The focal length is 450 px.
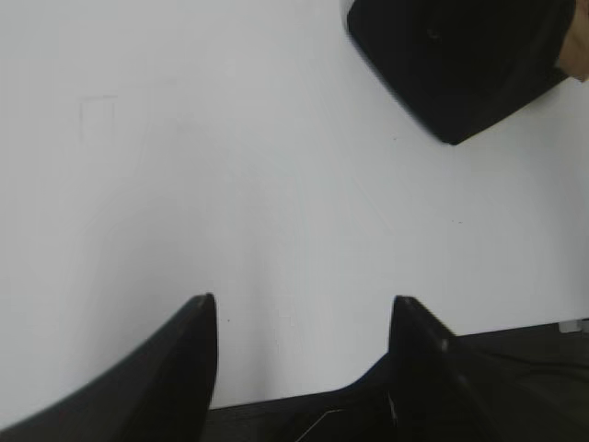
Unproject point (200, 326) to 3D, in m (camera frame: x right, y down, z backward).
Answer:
(-0.021, 0.026, -0.099)

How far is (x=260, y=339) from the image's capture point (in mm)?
326

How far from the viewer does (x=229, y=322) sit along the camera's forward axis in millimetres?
329

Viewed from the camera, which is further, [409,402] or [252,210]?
[252,210]

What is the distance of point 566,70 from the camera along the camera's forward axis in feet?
1.022

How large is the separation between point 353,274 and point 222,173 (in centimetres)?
13.4

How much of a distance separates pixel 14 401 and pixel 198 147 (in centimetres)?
22.3

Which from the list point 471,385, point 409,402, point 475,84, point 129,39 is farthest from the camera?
point 129,39

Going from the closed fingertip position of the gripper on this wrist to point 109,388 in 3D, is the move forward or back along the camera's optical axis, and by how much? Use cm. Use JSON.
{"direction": "back", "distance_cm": 4.5}

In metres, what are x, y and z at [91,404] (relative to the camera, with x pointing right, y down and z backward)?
(-0.032, 0.030, -0.070)

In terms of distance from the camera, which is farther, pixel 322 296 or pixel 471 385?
pixel 322 296

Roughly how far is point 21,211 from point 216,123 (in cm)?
16.6

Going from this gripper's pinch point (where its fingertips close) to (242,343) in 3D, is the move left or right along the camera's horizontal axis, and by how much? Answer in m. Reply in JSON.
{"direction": "left", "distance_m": 0.041}

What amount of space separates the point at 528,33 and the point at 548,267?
17.8cm

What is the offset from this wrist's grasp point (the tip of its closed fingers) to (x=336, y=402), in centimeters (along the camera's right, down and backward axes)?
(2.5, 10.2, -19.3)

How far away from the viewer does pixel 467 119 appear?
1.140 feet

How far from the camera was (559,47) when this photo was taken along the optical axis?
0.946 ft

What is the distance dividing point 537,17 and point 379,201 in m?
0.164

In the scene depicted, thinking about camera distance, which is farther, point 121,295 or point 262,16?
point 262,16

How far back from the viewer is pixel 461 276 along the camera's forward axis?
34.7cm

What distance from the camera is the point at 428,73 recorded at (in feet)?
1.162

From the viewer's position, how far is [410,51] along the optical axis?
357 millimetres

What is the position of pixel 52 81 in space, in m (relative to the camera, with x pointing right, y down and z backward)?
(-0.213, -0.110, -0.397)

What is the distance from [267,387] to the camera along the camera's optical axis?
0.316 meters

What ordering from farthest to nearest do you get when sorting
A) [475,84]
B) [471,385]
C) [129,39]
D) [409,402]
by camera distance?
[129,39]
[475,84]
[409,402]
[471,385]

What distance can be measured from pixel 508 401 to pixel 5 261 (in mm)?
365

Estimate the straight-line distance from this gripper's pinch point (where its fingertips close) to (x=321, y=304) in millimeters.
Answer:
220
